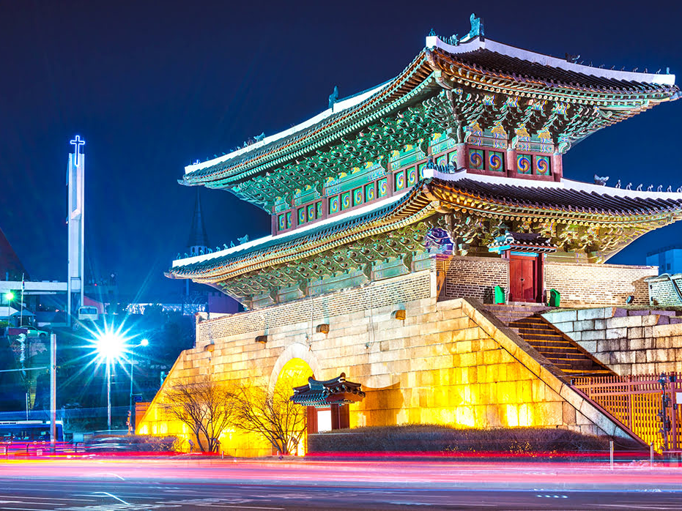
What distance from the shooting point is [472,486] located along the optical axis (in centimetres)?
1851

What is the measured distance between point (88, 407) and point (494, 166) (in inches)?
2187

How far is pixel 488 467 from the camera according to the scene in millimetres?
21143

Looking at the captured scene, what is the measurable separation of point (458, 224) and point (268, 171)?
44.2 feet

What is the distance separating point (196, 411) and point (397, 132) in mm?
14635

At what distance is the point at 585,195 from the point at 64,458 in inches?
775

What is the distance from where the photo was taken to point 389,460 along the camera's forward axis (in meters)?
26.1

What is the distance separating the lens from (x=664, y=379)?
69.5 ft

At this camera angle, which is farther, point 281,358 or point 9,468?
point 281,358

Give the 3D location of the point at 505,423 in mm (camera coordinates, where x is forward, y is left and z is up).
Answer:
(25462, -4264, -4350)

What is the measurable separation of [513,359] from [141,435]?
23.7 metres

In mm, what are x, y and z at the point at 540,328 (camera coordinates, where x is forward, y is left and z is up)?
(28189, -5706, -2087)

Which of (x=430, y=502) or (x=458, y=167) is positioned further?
(x=458, y=167)

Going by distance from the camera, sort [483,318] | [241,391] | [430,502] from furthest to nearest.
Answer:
1. [241,391]
2. [483,318]
3. [430,502]

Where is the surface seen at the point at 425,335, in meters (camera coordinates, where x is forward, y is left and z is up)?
(29.26, -2.51, -2.39)

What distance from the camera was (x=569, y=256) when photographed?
32.5 meters

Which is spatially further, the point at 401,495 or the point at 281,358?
the point at 281,358

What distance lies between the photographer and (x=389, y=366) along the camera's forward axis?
101ft

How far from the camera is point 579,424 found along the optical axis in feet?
74.6

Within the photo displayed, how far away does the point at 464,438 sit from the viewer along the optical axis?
24.9 m

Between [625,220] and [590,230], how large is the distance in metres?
1.40

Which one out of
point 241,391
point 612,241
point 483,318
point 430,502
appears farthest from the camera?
point 241,391

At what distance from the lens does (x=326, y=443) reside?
3056cm
